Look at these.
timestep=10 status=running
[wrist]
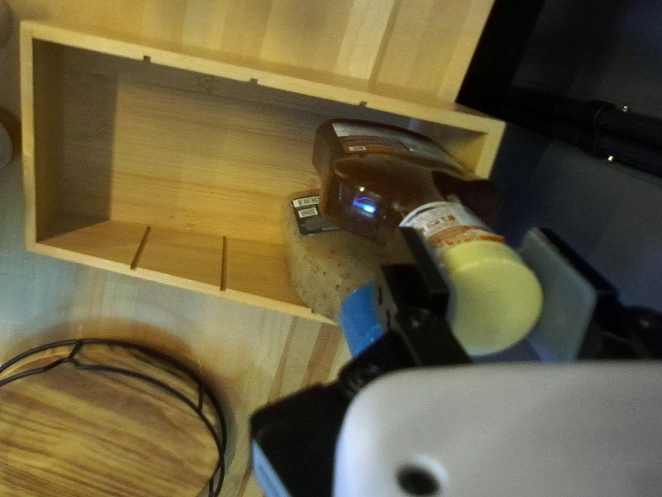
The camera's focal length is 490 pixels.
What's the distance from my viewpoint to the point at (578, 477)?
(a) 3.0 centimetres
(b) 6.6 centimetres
b
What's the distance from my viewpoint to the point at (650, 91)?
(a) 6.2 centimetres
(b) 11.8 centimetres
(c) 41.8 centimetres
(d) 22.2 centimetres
c
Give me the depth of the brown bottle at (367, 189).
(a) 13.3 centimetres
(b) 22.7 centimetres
b
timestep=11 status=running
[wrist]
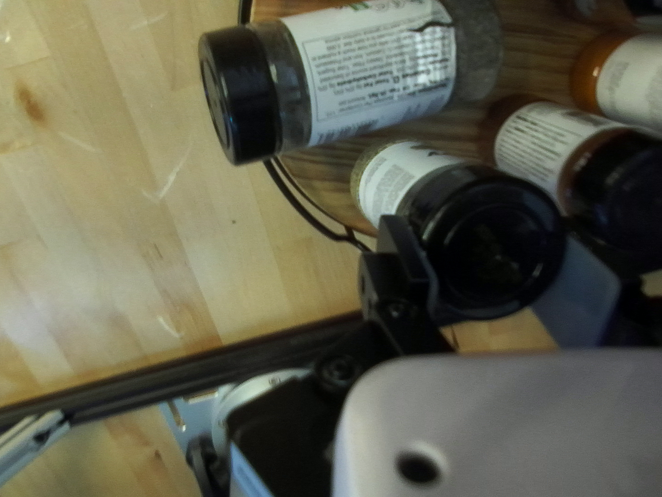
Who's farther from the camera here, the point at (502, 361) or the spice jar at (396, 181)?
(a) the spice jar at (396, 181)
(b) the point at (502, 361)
a
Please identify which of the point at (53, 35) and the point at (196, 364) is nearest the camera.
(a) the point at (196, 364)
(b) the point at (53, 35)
b
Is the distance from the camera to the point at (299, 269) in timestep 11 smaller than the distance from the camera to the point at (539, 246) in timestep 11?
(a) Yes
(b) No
b
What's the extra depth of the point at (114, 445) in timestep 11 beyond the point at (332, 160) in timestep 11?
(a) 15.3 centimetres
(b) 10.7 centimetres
b
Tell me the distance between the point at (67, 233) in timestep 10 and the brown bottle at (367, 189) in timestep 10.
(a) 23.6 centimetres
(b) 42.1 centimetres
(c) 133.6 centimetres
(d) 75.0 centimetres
a
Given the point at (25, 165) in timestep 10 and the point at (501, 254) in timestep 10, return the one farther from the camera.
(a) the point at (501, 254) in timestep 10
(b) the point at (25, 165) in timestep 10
b
